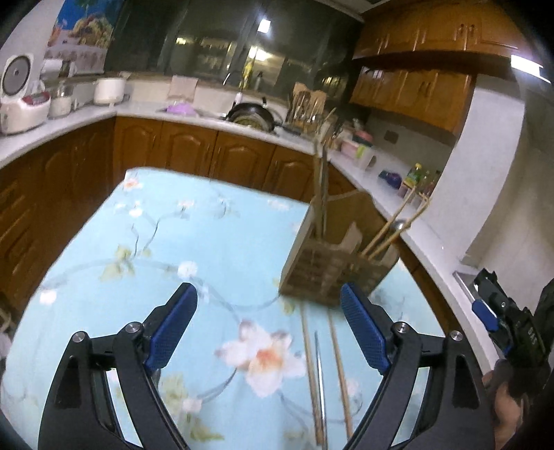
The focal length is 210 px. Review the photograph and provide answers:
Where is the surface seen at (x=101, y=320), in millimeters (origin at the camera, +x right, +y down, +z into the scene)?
(-202, 113, 185)

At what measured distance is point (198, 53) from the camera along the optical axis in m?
1.32

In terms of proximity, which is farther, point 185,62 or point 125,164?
point 185,62

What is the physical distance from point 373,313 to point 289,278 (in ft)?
0.76

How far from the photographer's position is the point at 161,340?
0.07 m

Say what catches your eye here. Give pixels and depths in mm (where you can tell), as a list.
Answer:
- floral cloth (173, 249): 327 mm
- holder (332, 263): 281 mm
- metal handle (324, 189)
- spoon (398, 226): 296 mm

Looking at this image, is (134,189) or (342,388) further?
(134,189)

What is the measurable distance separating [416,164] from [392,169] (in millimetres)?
311

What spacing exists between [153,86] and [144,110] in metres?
0.51

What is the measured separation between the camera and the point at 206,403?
16.0 cm

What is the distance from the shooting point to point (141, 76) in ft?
4.06

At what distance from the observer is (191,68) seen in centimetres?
138.7

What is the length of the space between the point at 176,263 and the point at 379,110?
166.0 centimetres

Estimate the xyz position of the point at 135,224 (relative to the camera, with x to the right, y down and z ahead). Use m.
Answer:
(-0.242, -0.006, 0.341)

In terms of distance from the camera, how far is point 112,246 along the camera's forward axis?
27.9 cm

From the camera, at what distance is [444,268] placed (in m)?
0.48

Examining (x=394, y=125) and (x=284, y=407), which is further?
(x=394, y=125)

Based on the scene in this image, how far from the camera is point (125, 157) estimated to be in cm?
112.8
